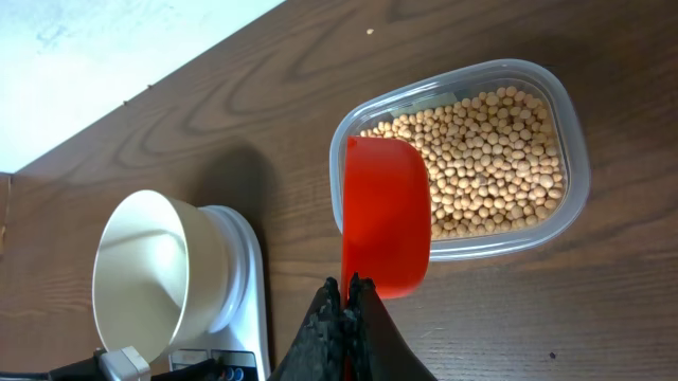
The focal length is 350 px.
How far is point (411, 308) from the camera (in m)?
0.288
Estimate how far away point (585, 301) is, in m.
0.228
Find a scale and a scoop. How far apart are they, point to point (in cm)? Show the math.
Scale: pixel (234, 342), depth ≈ 35.8 cm
Scoop: pixel (387, 197), depth ≈ 10.0 cm
Difference across the image ≈ 19.9 cm
Depth difference = 35.8 − 10.0 = 25.8 cm
Distance = √(difference across the image² + depth difference²) = √(19.9² + 25.8²) = 32.6 cm
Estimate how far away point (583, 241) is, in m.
0.233
